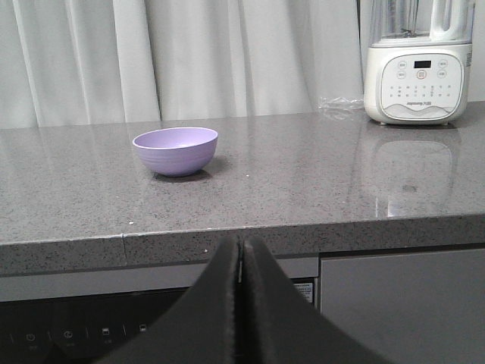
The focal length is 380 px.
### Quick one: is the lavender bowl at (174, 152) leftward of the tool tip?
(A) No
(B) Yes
B

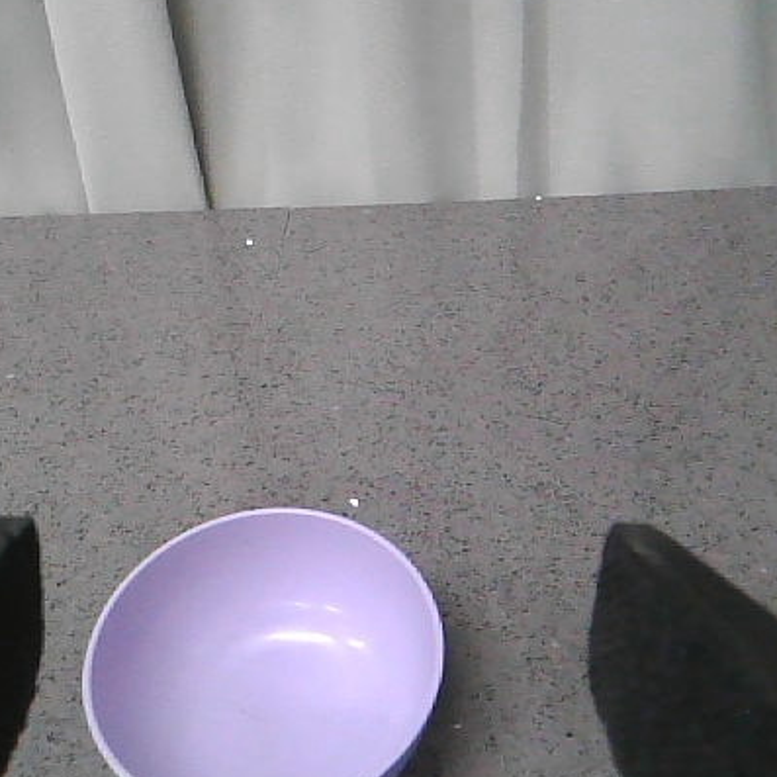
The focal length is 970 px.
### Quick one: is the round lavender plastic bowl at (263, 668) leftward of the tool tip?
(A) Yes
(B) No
A

